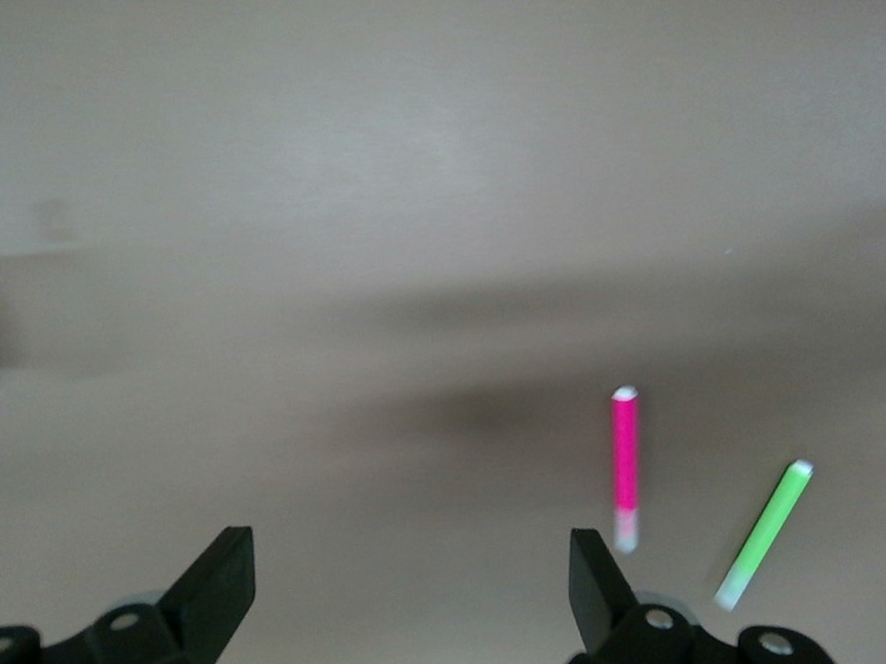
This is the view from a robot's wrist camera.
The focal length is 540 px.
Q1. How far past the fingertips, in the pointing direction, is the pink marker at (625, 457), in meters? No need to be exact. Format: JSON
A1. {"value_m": 0.24}

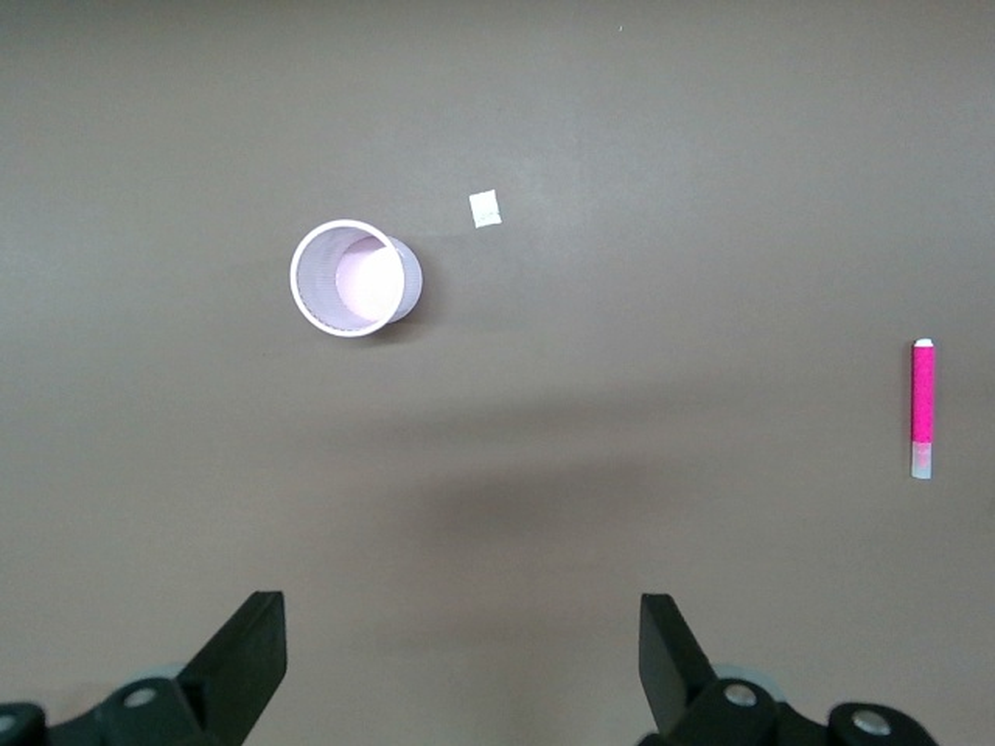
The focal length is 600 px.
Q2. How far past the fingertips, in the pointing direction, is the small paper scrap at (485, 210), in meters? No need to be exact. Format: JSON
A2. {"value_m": 0.40}

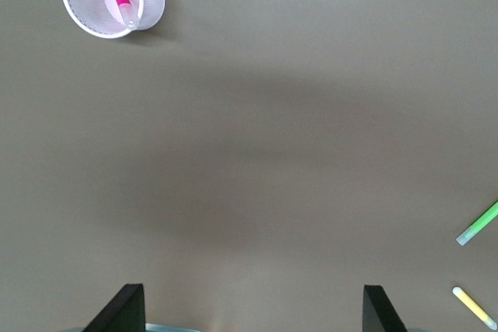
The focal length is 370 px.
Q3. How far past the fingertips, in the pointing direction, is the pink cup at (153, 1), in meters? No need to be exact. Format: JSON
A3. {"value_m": 0.32}

